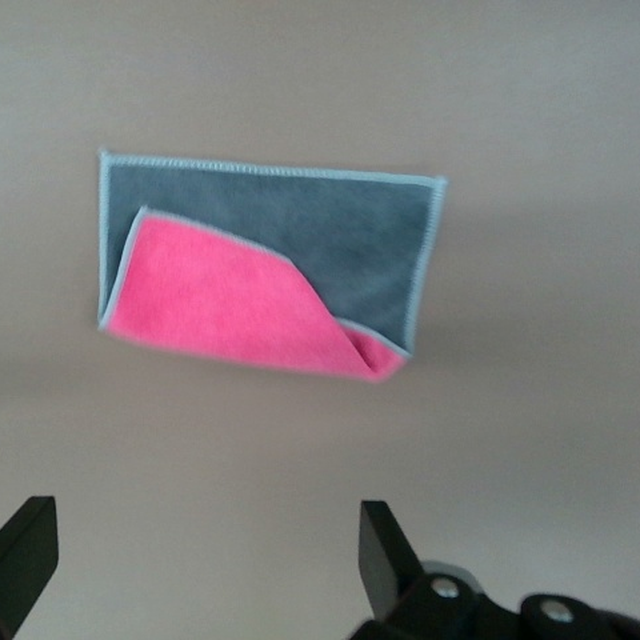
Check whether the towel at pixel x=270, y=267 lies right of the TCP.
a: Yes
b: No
a
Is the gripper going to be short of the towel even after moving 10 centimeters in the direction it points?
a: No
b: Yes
b
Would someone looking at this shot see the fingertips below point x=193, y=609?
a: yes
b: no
b
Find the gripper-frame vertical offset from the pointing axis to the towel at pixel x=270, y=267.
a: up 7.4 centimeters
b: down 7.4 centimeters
a
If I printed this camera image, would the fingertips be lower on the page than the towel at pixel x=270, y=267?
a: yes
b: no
a
